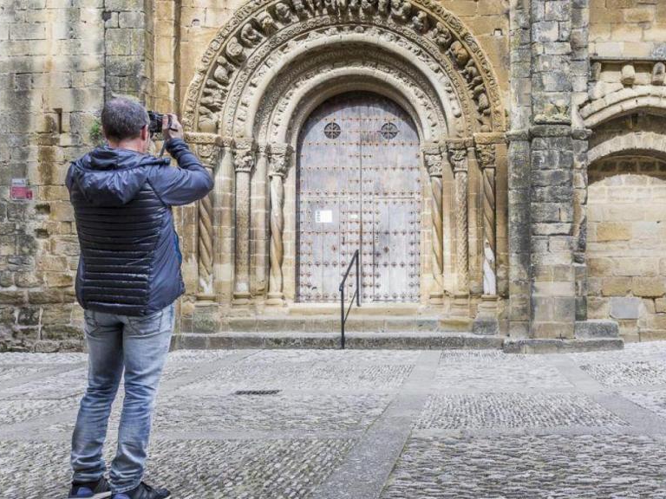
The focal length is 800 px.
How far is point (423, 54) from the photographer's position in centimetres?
1124

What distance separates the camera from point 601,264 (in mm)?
11158

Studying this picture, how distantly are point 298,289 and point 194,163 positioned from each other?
879cm

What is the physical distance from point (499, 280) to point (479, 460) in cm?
678

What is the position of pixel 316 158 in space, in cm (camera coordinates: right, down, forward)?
(-24, -138, 1215)

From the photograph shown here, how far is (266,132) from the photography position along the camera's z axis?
11771mm

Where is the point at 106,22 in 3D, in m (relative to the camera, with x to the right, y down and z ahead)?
(-2.99, -3.01, 10.77)

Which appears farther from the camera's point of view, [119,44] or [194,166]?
[119,44]

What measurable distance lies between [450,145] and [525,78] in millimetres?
1392

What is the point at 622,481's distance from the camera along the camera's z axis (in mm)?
3660

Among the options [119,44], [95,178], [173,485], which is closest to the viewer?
[95,178]

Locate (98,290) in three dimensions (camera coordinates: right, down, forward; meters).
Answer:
(-0.93, 0.16, 3.23)

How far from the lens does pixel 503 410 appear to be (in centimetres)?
582

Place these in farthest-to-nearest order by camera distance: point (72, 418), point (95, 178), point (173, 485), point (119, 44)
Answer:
point (119, 44)
point (72, 418)
point (173, 485)
point (95, 178)

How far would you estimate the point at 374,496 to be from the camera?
3.49 metres

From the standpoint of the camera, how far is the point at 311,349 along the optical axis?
10.8 metres

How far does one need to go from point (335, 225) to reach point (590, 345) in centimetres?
415

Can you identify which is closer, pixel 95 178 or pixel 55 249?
pixel 95 178

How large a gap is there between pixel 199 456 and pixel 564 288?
6688 millimetres

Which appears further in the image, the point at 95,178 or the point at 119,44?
the point at 119,44

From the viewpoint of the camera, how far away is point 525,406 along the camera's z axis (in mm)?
5982

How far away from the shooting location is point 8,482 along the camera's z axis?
13.0ft

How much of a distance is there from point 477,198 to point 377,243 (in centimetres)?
172
